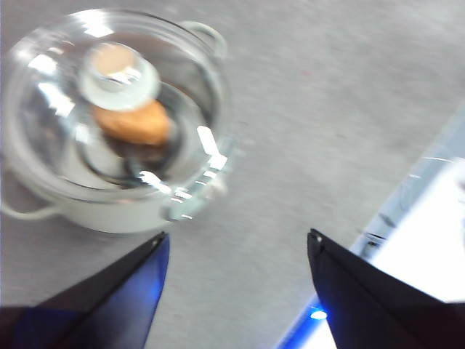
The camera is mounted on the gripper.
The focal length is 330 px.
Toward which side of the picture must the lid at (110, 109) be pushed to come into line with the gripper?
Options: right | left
right
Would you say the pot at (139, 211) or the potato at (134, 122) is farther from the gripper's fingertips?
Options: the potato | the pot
the potato
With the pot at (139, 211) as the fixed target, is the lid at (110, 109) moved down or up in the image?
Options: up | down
down
